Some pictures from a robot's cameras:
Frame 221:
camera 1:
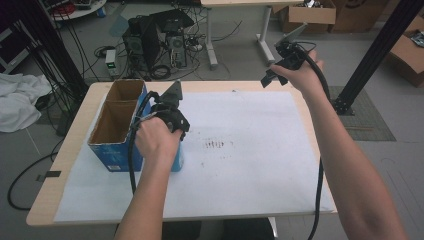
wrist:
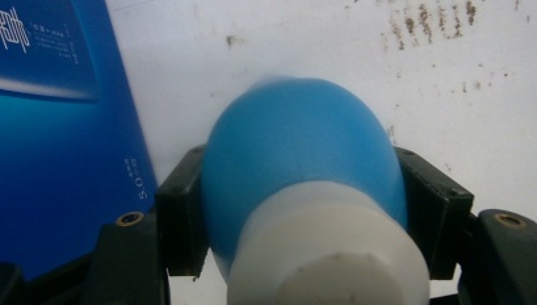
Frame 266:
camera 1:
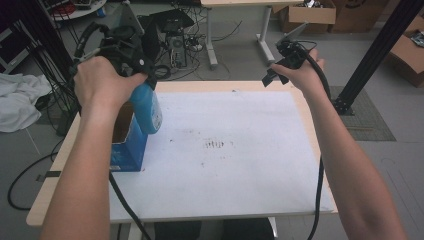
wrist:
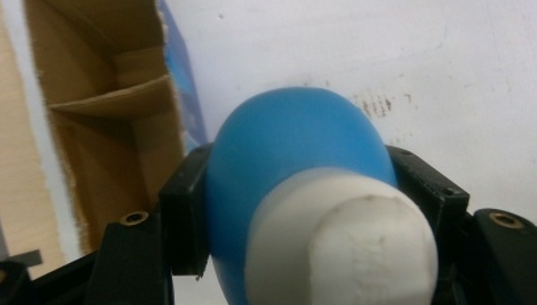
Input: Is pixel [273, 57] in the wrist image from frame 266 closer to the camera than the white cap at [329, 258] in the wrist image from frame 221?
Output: No.
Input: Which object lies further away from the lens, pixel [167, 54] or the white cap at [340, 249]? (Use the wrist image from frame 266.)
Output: pixel [167, 54]
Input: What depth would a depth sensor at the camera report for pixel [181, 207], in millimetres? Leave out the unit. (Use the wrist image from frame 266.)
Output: 76
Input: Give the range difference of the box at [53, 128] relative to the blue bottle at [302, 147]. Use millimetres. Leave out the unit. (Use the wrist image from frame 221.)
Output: 61
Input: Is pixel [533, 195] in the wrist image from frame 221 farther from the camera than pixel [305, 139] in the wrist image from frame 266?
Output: Yes.
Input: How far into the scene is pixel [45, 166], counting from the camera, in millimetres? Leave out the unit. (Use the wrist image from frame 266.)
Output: 384
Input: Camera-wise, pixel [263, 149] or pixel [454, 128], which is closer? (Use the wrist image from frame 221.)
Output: pixel [263, 149]
